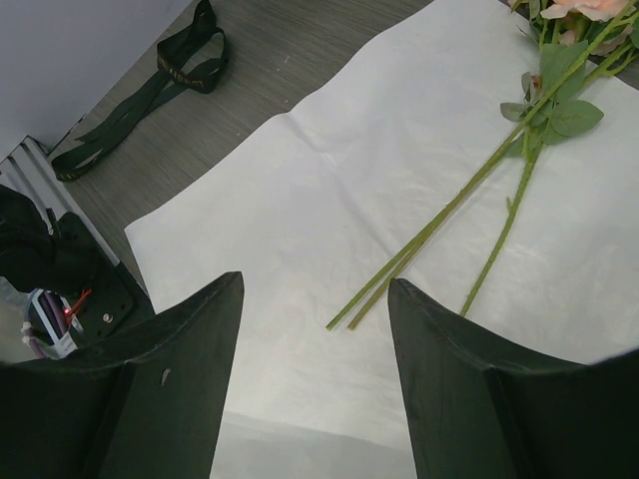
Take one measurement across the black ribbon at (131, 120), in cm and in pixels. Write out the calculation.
Real size ≈ 30.9 cm
Edges: (72, 180), (222, 29)
Size in the image = √((222 − 72)² + (180 − 29)²) = 213 px
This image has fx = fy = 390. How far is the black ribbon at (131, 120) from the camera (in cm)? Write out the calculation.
Depth = focal length × real size / size in the image = 390 × 30.9 / 213 = 56.6 cm
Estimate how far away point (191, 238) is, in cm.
45.9
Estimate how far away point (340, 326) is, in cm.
36.8
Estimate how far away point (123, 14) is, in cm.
62.3
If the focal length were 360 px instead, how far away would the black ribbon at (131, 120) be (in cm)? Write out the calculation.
Depth = focal length × real size / size in the image = 360 × 30.9 / 213 = 52.2 cm
